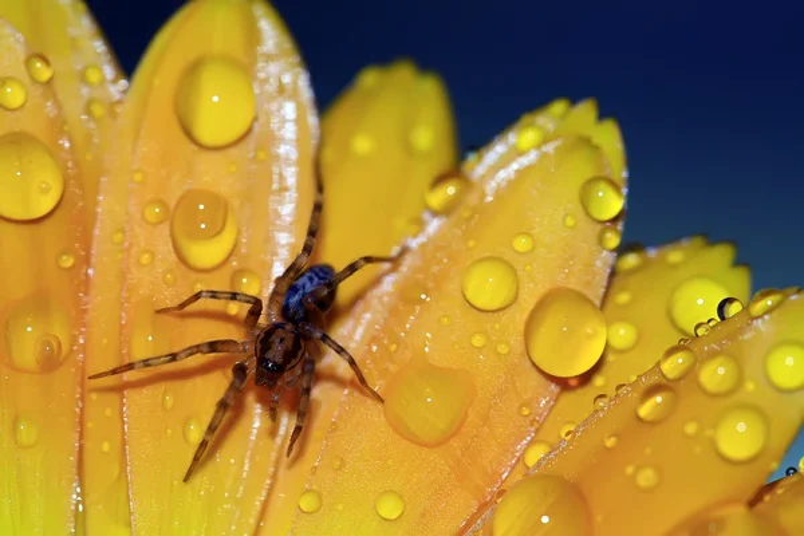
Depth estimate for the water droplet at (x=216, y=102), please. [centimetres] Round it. ~5 centimetres.
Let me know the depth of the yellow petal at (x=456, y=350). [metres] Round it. ~0.05 metres.
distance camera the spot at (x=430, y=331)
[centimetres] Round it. ~5 centimetres.
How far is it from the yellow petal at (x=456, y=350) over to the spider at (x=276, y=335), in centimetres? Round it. ~1 centimetre.
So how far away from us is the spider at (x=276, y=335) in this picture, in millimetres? ~55 millimetres.
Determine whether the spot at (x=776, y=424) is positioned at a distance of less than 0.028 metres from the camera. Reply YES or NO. NO.
